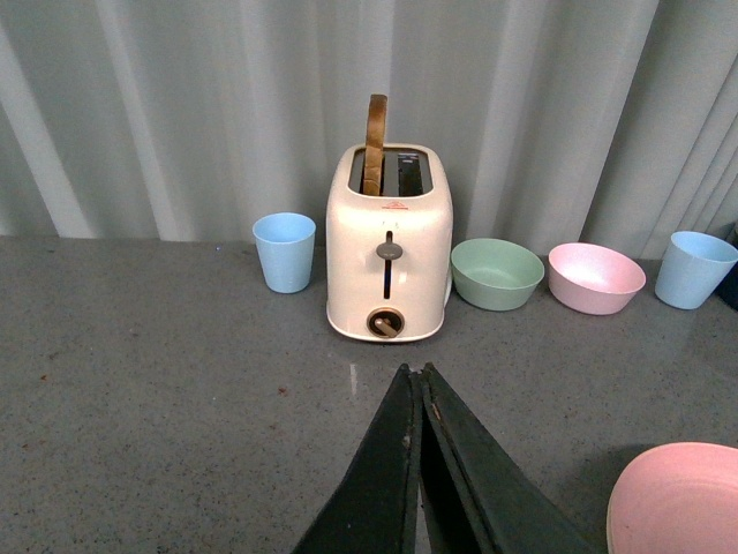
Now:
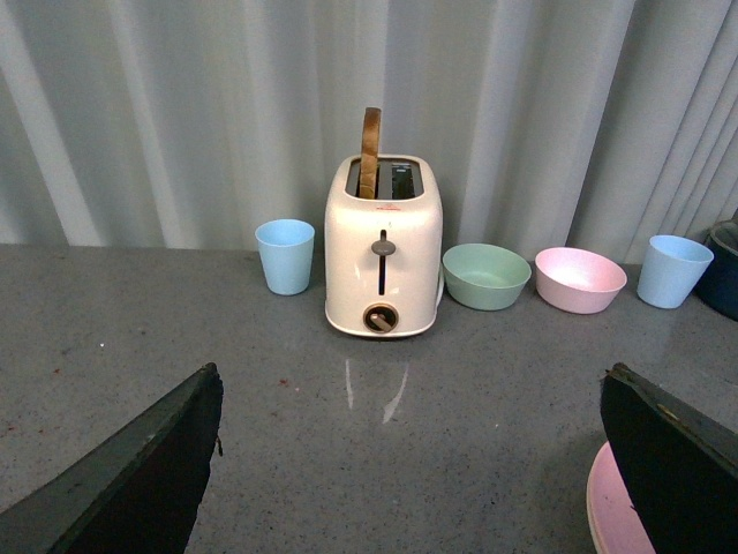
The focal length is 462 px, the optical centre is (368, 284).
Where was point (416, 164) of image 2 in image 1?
[424, 155]
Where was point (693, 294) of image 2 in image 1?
[715, 294]
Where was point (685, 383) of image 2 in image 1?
[707, 393]
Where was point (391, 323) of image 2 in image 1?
[396, 328]
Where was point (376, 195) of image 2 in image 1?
[381, 189]
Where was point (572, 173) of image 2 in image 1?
[590, 165]
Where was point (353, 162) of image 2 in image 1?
[357, 152]
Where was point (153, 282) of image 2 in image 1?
[147, 278]
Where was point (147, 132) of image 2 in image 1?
[136, 119]
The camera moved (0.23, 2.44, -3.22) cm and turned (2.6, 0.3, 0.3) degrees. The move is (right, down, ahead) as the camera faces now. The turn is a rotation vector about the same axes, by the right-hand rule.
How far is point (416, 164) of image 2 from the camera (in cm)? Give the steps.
In image 1: (424, 155)
Lens distortion: small
Corrected for the turn = (424, 155) rotated by (-2.6, -0.3, -0.3) degrees = (420, 177)
Disparity in y = 177 − 164 = 13 px
Pixels from centre = 177 − 284 = -107 px
Depth = (focal length × move down − pixels from centre × move ahead) / disparity = (462 × 2.44 − (-107) × (-3.22)) / 13 = (1127.28 − 344.54) / 13 = 782.74 / 13 = 60.2 cm
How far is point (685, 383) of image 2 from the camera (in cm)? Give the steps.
In image 1: (707, 393)
Lens distortion: small
Corrected for the turn = (707, 393) rotated by (-2.6, -0.3, -0.3) degrees = (708, 413)
Disparity in y = 413 − 383 = 30 px
Pixels from centre = 413 − 284 = 129 px
Depth = (focal length × move down − pixels from centre × move ahead) / disparity = (462 × 2.44 − 129 × (-3.22)) / 30 = (1127.28 − (-415.38)) / 30 = 1542.66 / 30 = 51.4 cm
